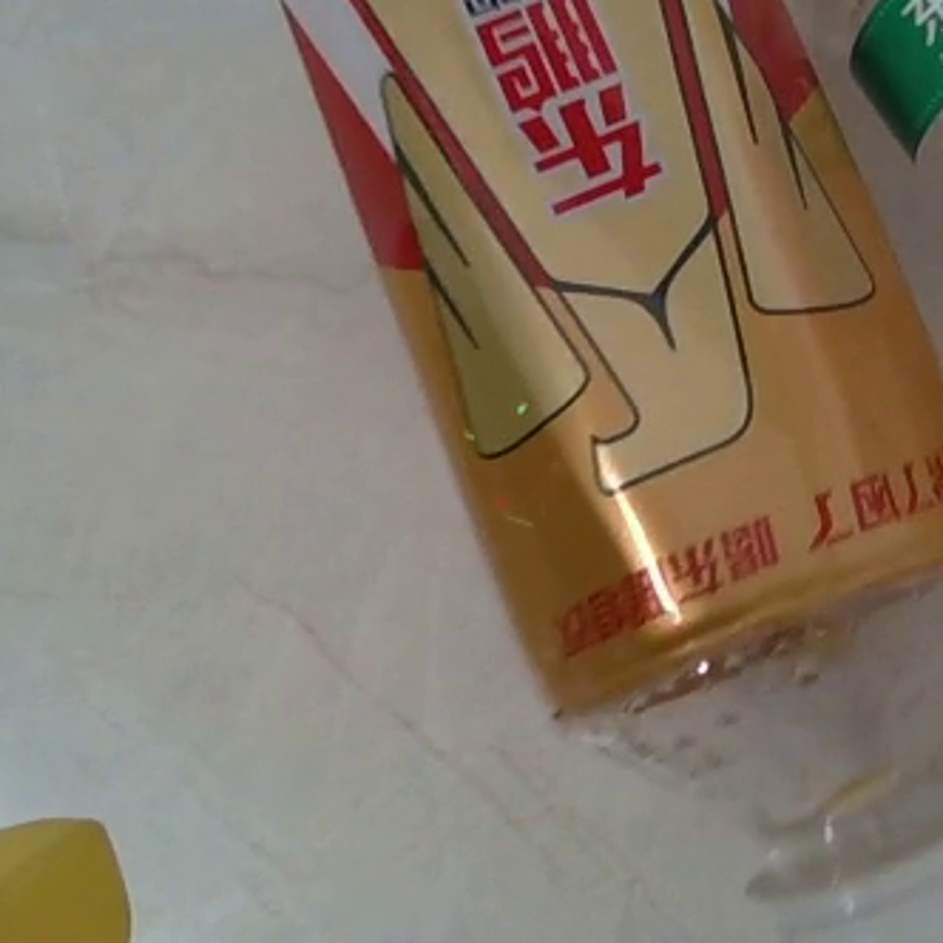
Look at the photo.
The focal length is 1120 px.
Operator: If a robot asked for the leftmost of the white cap @ x=898, y=930 and the red-and-gold labelled bottle @ x=617, y=254 picked the white cap @ x=898, y=930, did it make a mistake?
Robot: yes
Operator: If a pointer landed on the white cap @ x=898, y=930 when it was meant for the red-and-gold labelled bottle @ x=617, y=254, which direction would correct it, right or left?
Robot: left
